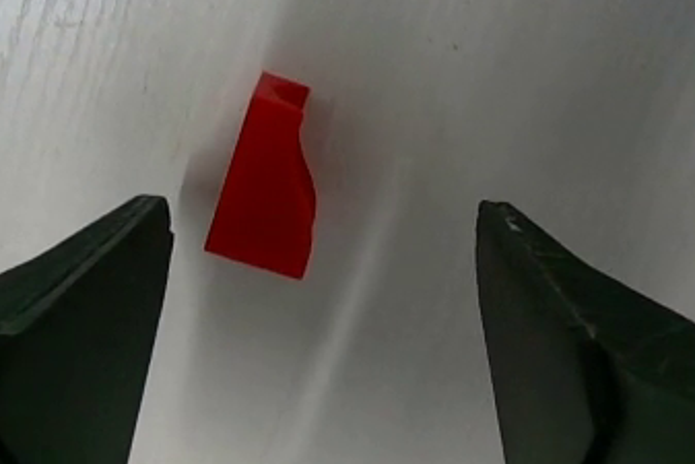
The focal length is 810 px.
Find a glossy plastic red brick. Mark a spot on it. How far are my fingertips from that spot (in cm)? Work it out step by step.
Where the fingertips would meet: at (318, 218), depth ≈ 14.9 cm
Glossy plastic red brick: at (265, 217), depth ≈ 14.8 cm
Forward = object depth - fingertip depth = 14.8 - 14.9 = -0.1 cm
Right of the fingertips ≈ -1.0 cm
Down from the fingertips ≈ 0.0 cm
Distance = √(forward² + right² + down²) = √((-0.1)² + (-1.0)² + 0.0²) = 1.0 cm
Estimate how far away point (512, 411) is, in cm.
12.0
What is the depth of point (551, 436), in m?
0.10
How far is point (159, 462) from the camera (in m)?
0.18
